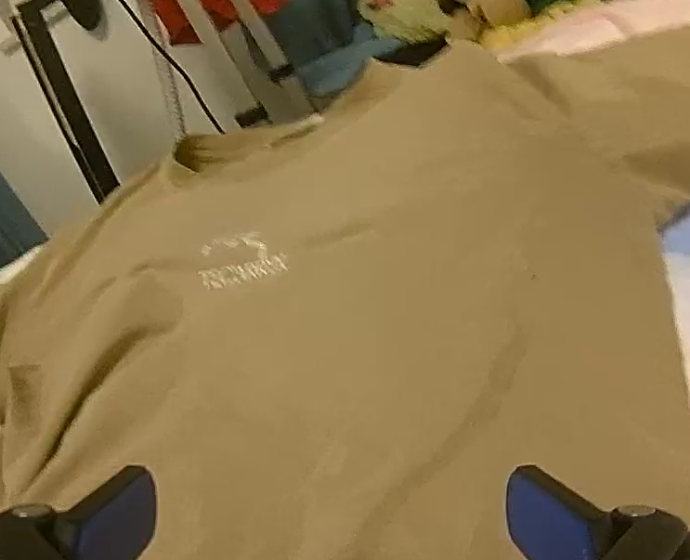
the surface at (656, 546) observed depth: 3.2 inches
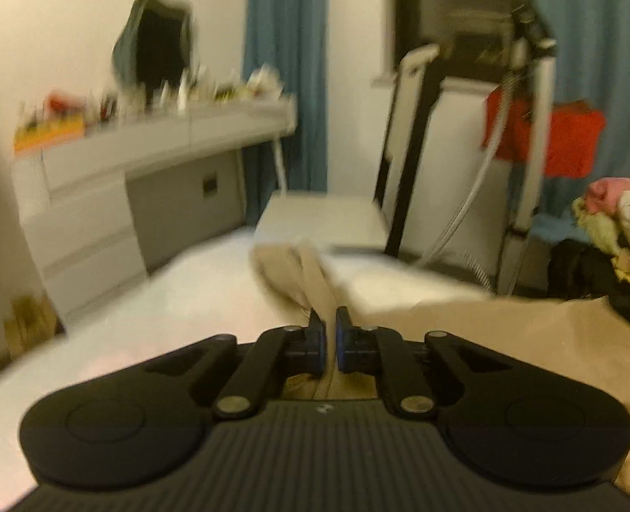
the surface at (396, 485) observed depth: 1.5 inches
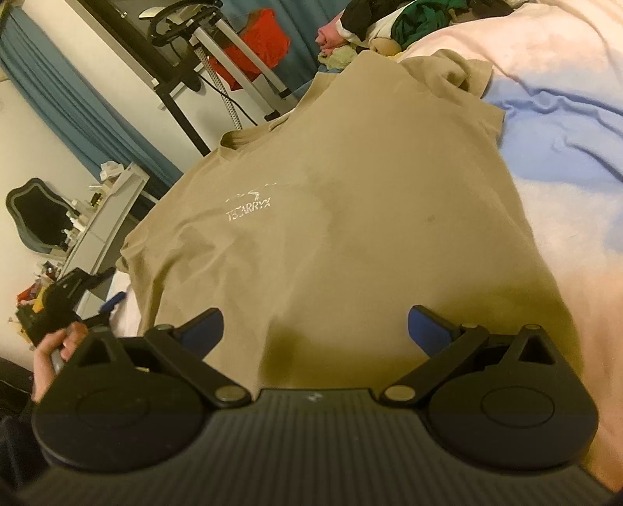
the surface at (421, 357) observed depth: 5.2 inches
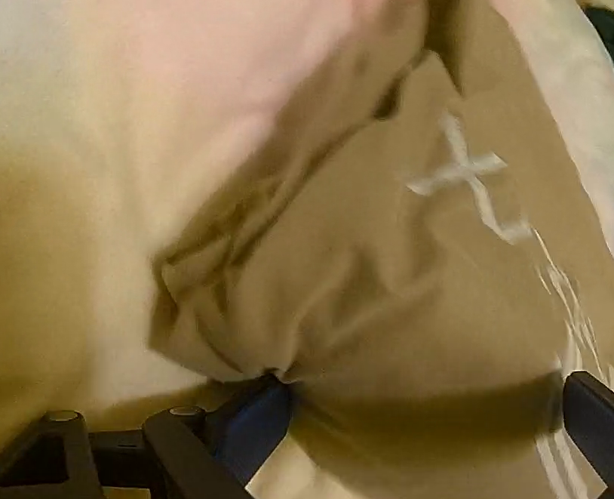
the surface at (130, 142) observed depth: 5.9 inches
